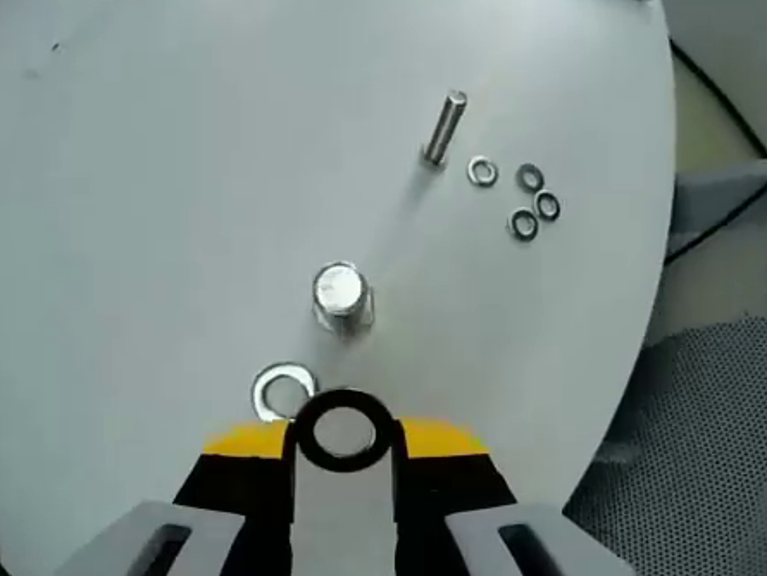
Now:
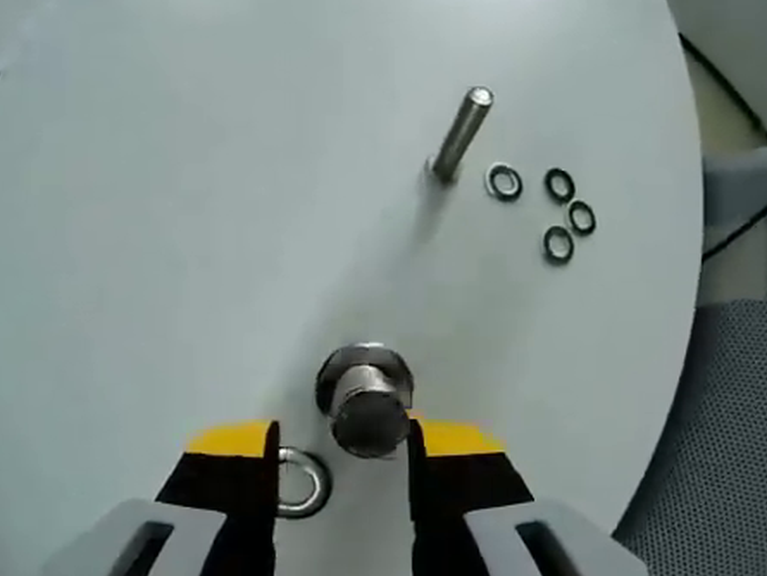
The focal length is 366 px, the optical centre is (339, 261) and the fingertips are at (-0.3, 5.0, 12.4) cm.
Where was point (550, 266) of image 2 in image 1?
[516, 243]
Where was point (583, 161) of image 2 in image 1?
[555, 161]
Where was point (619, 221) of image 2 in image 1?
[584, 212]
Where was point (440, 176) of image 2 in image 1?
[430, 162]
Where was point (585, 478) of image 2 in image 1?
[538, 459]
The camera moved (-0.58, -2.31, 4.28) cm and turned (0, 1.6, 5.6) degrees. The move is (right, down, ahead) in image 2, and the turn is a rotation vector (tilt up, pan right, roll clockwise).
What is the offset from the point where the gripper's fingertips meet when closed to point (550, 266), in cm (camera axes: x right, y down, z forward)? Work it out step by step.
Match in image 1: (516, 243)
Lens distortion: too large to triangulate
Depth ≈ 15.7 cm
Right of the camera ≈ 10.3 cm
Down from the camera ≈ 0.3 cm
From the fingertips = (right, down, depth) - fingertips = (10.3, 0.3, 15.7) - (-0.3, 5.0, 12.4) = (10.6, -4.7, 3.3) cm
Between the fingers? no
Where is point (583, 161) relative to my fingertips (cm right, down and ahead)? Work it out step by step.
Match in image 1: (555, 161)
Lens distortion: too large to triangulate
Depth ≈ 16.8 cm
Right of the camera ≈ 13.8 cm
Down from the camera ≈ -5.7 cm
From the fingertips = (right, down, depth) - fingertips = (13.8, -5.7, 16.8) - (-0.3, 5.0, 12.4) = (14.1, -10.7, 4.4) cm
Between the fingers? no
